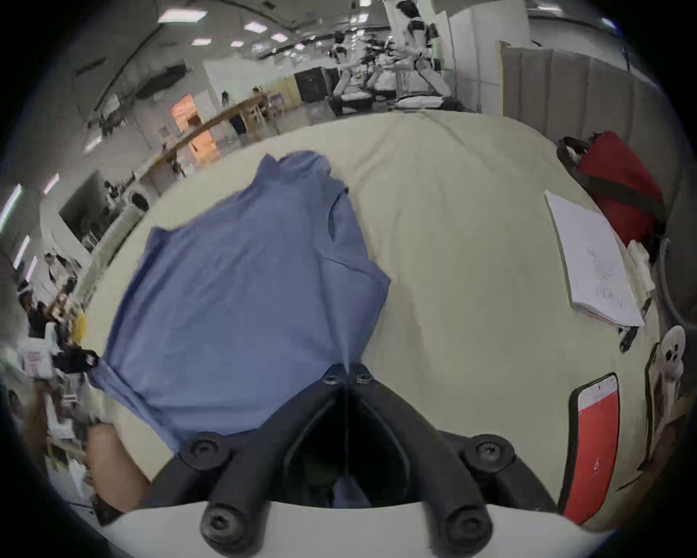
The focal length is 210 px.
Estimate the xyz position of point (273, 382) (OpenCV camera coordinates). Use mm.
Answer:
(-63, 85, 150)

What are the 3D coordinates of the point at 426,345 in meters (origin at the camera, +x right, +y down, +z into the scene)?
(0.063, 0.053, 0.155)

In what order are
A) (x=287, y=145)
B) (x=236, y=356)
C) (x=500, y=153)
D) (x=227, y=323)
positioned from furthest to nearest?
(x=287, y=145), (x=500, y=153), (x=227, y=323), (x=236, y=356)

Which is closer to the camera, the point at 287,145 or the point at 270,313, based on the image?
the point at 270,313

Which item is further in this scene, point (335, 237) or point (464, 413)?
point (335, 237)

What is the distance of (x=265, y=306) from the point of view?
194 mm

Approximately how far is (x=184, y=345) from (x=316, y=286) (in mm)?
193

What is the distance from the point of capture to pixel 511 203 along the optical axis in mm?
222

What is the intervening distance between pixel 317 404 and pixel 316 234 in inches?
7.81

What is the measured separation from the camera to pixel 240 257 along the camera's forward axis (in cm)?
26.2

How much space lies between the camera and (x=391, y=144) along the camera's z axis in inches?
15.86

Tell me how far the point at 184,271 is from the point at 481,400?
43.4 cm

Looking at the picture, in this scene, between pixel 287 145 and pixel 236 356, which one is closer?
pixel 236 356

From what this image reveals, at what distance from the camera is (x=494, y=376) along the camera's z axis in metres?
0.12

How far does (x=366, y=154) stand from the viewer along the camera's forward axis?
38.8 centimetres

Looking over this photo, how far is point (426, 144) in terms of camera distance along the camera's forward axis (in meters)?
0.38

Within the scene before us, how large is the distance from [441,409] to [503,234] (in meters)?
0.20

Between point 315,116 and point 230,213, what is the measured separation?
14.748 feet

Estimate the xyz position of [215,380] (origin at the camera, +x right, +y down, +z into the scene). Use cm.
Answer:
(-13.6, 10.3, 16.7)

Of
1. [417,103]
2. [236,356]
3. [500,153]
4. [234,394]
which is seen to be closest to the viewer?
[234,394]

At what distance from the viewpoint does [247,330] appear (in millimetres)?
186

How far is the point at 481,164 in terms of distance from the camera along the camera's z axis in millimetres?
293
